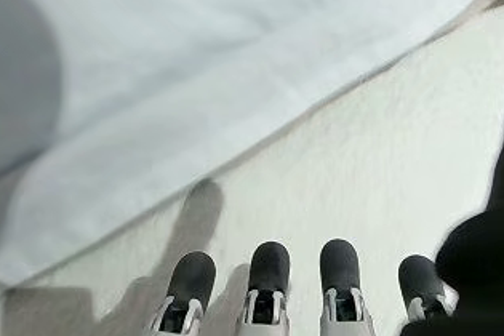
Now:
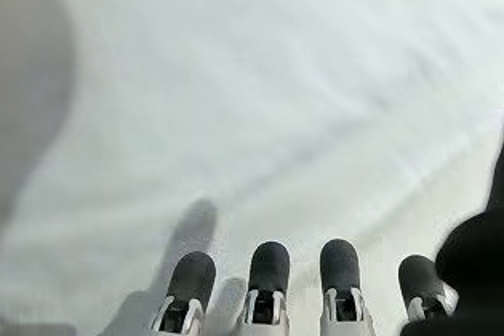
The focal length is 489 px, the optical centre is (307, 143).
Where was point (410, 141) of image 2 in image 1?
[305, 68]
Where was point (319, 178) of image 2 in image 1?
[199, 103]
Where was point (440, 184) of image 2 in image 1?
[334, 112]
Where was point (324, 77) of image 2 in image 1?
[211, 0]
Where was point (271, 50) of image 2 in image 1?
out of view
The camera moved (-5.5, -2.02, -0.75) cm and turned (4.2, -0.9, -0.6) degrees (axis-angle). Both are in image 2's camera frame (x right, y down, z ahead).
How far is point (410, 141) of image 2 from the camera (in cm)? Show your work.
In image 1: (305, 68)
Lens distortion: small
Corrected for the turn = (305, 68) rotated by (-4.2, 0.9, 0.6) degrees = (313, 104)
Disparity in x = 313 - 410 = -97 px
Pixels from centre = 313 - 307 = 6 px
Depth = (focal length * move right - pixels from centre * move ahead) / disparity = (489 * (-5.5) - 6 * (-0.75)) / (-97) = (-2689.5 - (-4.5)) / (-97) = -2685 / (-97) = 27.7 cm
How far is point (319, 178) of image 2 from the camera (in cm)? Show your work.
In image 1: (199, 103)
Lens distortion: small
Corrected for the turn = (199, 103) rotated by (-4.2, 0.9, 0.6) degrees = (208, 138)
Disparity in x = 208 - 319 = -111 px
Pixels from centre = 208 - 307 = -99 px
Depth = (focal length * move right - pixels from centre * move ahead) / disparity = (489 * (-5.5) - (-99) * (-0.75)) / (-111) = (-2689.5 - 74.25) / (-111) = -2763.75 / (-111) = 24.9 cm
